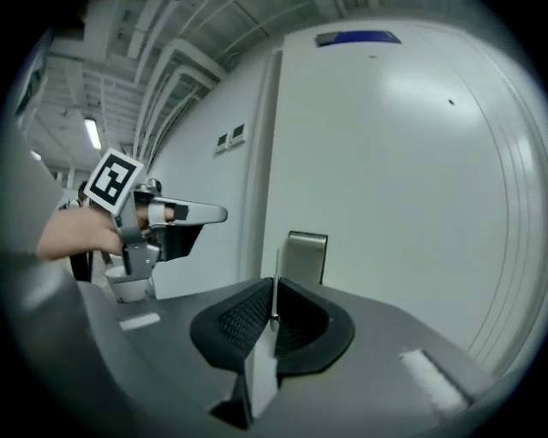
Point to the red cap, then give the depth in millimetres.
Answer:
not in this picture
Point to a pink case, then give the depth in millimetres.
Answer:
pink case not visible
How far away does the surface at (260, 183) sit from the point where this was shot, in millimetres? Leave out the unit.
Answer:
351
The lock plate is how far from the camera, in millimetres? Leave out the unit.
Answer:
215
